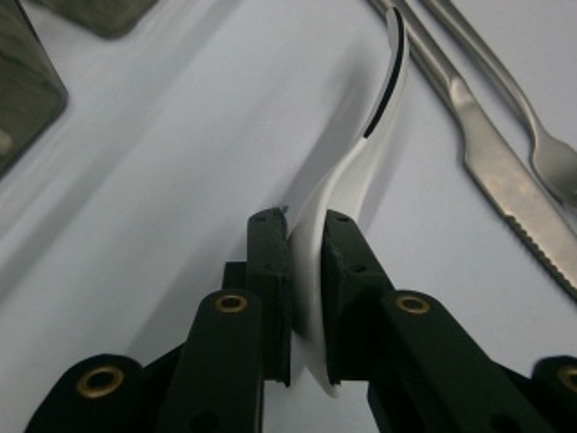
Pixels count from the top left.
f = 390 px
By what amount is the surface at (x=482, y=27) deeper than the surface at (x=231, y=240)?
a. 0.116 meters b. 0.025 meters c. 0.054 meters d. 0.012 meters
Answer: c
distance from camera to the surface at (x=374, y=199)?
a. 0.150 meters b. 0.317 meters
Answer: a
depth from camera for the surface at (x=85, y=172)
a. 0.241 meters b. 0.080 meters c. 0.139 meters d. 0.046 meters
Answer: c
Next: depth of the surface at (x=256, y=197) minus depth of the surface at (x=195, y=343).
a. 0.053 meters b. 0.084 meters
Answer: b
